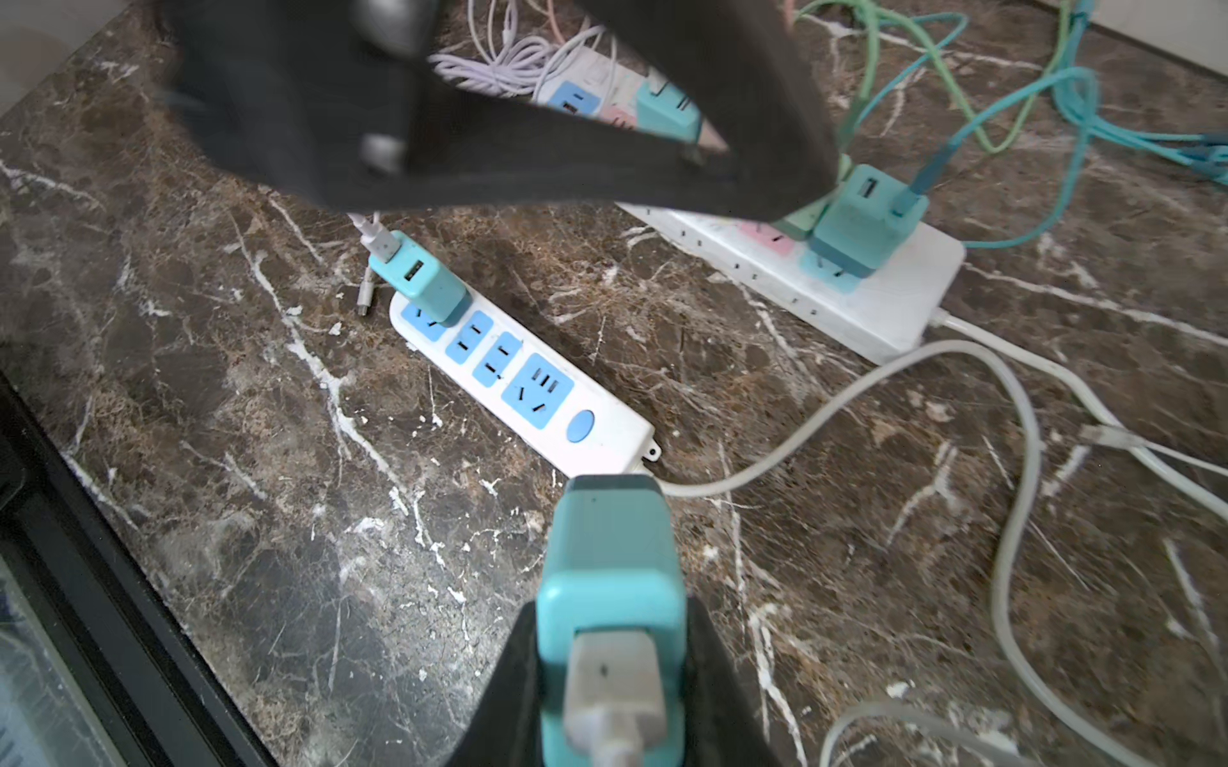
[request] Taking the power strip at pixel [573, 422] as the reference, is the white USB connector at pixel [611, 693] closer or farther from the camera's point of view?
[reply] closer
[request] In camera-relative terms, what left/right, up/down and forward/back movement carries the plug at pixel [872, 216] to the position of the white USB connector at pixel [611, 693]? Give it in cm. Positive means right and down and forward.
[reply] (-12.9, 11.6, -15.7)
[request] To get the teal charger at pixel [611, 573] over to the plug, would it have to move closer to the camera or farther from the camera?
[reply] farther
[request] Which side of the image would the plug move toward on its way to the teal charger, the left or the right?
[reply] left
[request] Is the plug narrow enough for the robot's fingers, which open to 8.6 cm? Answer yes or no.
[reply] Yes.
